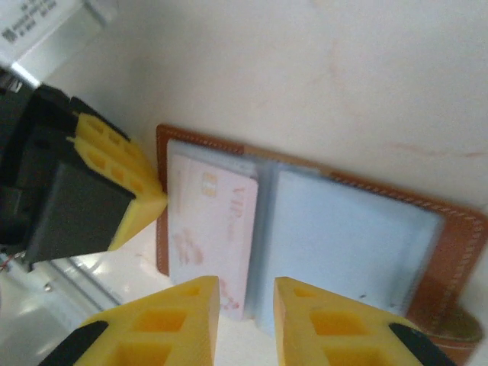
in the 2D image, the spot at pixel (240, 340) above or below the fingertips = below
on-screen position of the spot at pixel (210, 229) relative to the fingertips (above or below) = above
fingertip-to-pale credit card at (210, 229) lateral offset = left: 1.9 centimetres
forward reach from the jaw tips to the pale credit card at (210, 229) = 6.2 centimetres
